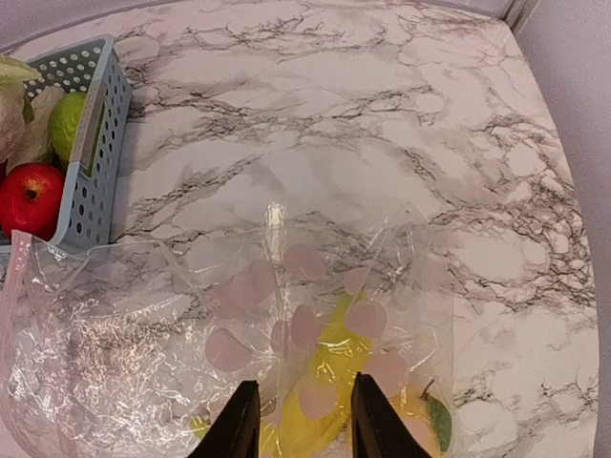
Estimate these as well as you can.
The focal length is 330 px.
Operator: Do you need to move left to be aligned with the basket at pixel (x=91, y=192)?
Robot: yes
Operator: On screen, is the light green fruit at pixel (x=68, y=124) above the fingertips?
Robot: Yes.
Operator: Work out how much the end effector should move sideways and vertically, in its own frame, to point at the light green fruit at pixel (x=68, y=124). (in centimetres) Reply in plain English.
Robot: In the tool frame, pointing the fingers straight at the light green fruit at pixel (x=68, y=124) calls for a shift of 20.9 centimetres to the left and 6.4 centimetres up.
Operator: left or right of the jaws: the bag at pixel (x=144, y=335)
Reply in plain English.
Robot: The bag at pixel (x=144, y=335) is positioned to the gripper's left.
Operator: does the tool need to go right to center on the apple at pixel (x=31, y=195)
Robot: no
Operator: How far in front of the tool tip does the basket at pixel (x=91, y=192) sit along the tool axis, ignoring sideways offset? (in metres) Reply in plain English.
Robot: The fingertips would come level with the basket at pixel (x=91, y=192) after a forward move of 0.162 metres.
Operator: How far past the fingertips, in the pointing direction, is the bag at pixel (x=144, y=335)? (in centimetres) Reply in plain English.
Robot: For the fingertips to be even with the bag at pixel (x=144, y=335), the arm must advance 11.7 centimetres.
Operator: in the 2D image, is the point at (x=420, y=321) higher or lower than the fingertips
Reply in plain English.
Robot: The point at (x=420, y=321) is higher in the 2D image.
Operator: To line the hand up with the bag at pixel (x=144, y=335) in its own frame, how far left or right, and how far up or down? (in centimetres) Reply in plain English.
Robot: To line the gripper up with the bag at pixel (x=144, y=335) in its own frame, it should move 13.0 centimetres to the left and 10.2 centimetres down.
